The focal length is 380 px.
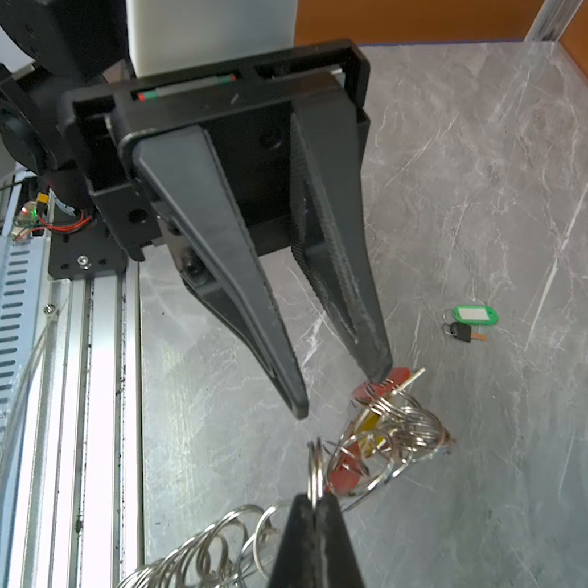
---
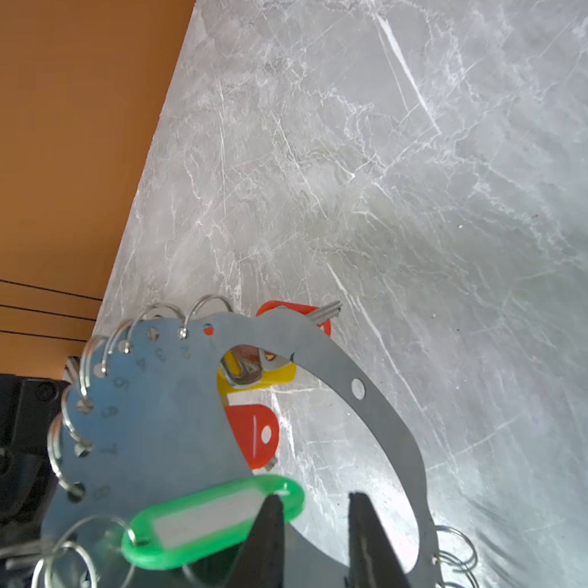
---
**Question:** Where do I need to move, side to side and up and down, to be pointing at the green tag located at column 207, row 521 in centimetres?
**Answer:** left: 2.7, down: 0.6

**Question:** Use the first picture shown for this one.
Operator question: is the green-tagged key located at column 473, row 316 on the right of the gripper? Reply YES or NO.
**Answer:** YES

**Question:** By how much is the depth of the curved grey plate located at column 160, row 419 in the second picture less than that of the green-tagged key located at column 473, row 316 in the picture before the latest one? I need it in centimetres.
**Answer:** 29.9

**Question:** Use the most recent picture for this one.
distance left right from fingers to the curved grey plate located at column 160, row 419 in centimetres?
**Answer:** left: 4.3

